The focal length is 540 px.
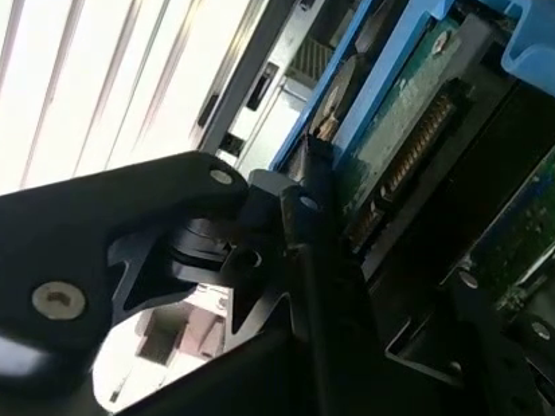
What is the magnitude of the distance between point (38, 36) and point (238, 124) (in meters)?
0.249

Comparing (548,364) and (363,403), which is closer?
(363,403)

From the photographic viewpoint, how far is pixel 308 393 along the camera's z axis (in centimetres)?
7.0

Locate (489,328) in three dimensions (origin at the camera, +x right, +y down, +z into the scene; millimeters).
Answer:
(41, 23, 99)

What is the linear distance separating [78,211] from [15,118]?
1.451ft

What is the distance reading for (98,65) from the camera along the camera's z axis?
0.447 metres

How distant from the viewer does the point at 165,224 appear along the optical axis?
9.7 centimetres

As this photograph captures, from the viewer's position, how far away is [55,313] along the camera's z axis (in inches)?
2.73

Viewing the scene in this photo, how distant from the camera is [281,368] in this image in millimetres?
78

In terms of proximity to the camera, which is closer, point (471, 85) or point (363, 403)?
point (363, 403)

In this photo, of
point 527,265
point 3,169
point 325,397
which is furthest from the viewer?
point 3,169

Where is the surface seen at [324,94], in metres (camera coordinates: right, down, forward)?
(0.017, -0.041, 0.192)

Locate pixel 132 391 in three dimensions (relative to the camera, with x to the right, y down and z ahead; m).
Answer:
(-0.173, 0.221, 0.650)

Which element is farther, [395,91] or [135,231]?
[395,91]

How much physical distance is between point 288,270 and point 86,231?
0.034 metres

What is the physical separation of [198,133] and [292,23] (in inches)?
9.10

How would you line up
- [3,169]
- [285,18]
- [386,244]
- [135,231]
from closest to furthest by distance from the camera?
1. [135,231]
2. [386,244]
3. [285,18]
4. [3,169]

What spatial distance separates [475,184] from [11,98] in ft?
1.490

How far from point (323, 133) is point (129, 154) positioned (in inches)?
13.69

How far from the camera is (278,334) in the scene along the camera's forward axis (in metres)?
0.084

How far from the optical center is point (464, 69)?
0.335 ft

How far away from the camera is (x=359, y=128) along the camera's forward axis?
14.3cm

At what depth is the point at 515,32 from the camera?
0.313 ft
